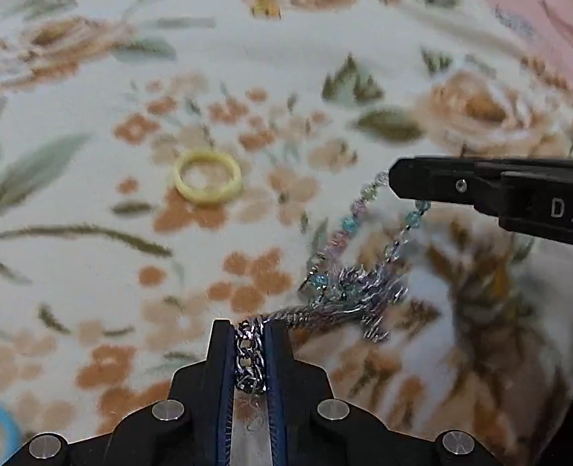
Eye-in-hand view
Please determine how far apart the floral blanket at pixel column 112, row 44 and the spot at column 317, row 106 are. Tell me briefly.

Somewhere around 6.6 in.

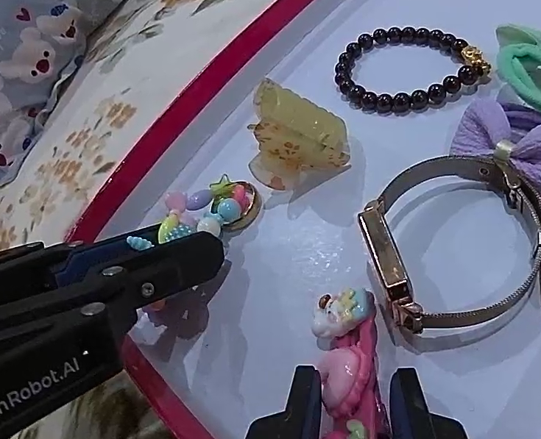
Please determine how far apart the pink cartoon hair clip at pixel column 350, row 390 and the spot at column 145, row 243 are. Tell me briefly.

Somewhere around 4.1 in.

